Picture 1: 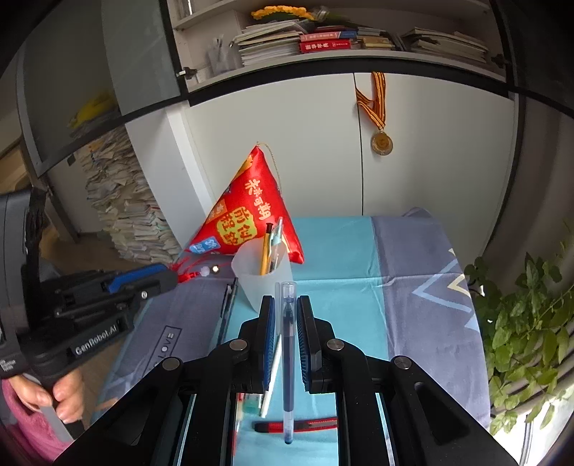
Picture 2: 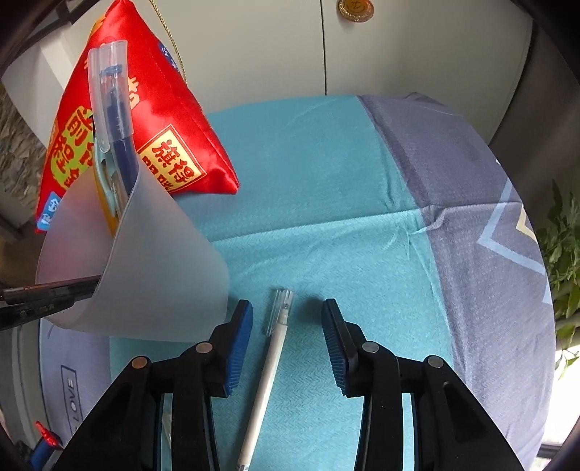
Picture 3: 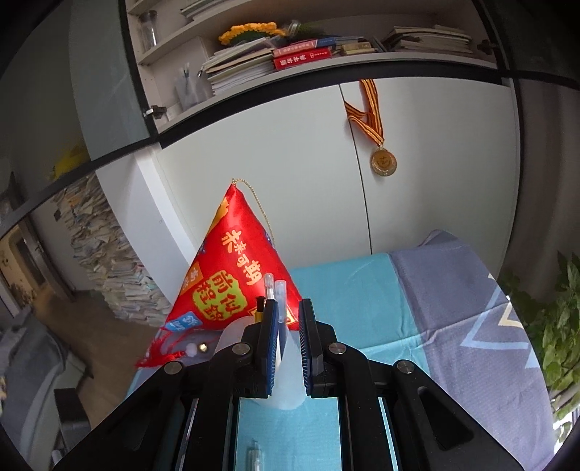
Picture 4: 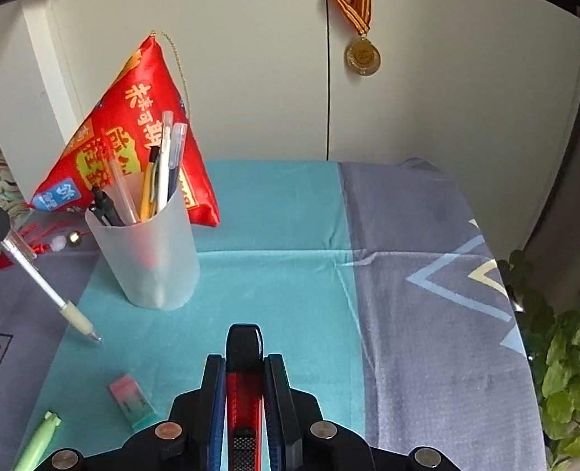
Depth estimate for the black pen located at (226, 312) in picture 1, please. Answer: approximately 336 millimeters
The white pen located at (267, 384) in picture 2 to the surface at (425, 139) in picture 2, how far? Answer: approximately 246 millimeters
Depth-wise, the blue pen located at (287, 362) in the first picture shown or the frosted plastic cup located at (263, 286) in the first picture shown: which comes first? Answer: the blue pen
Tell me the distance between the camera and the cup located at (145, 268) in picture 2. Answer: approximately 61 millimeters
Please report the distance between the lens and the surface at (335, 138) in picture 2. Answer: approximately 182 millimeters
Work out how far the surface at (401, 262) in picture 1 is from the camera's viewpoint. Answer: approximately 339 millimeters
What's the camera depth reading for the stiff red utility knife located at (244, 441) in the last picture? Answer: approximately 96 millimeters
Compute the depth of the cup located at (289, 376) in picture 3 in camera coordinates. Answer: approximately 172 millimeters
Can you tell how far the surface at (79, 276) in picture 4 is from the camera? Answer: approximately 293 millimeters
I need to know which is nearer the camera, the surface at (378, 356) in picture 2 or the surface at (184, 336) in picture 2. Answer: the surface at (378, 356) in picture 2
